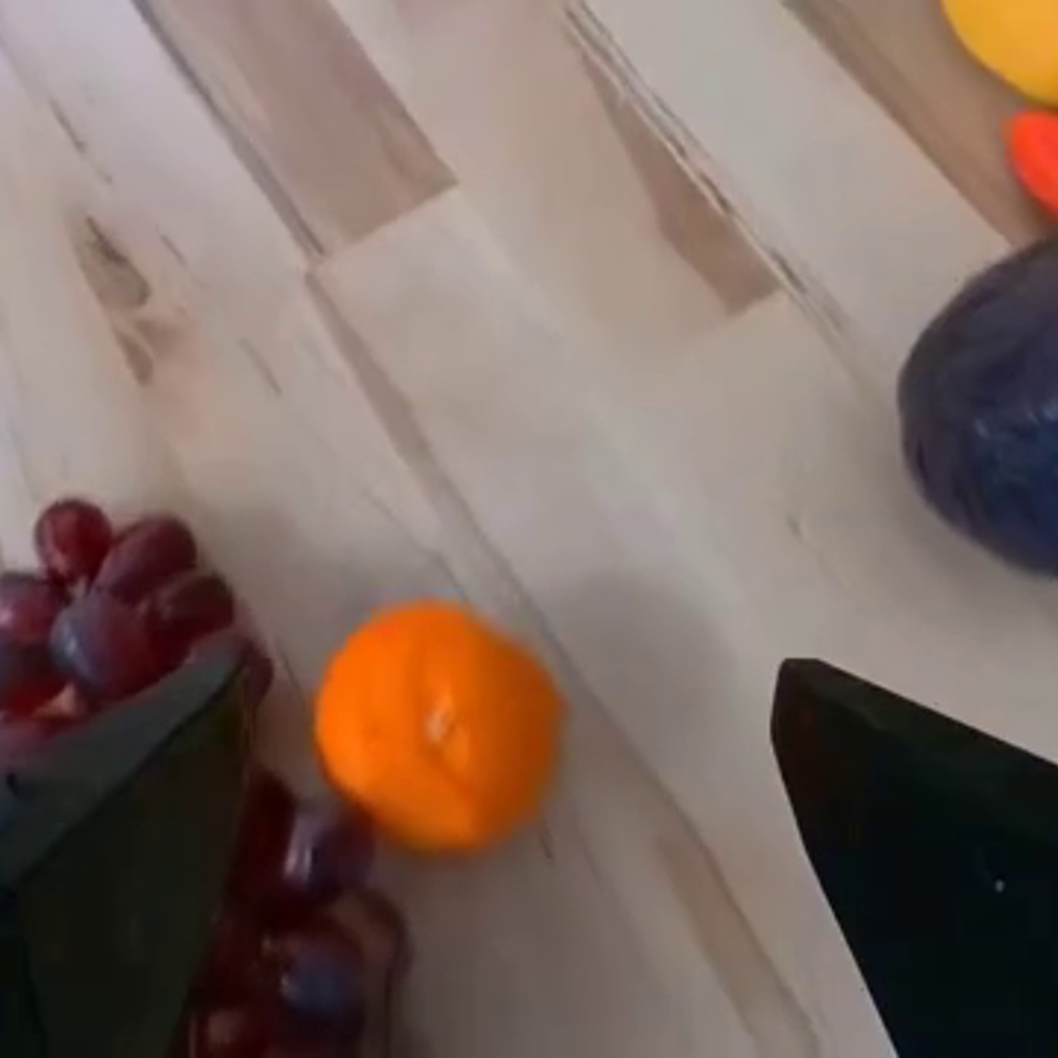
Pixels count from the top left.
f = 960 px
How wide is the orange located at <436, 700> where the fingers would close on it in centimetres? Tell me briefly.
Close to 4.3 centimeters.
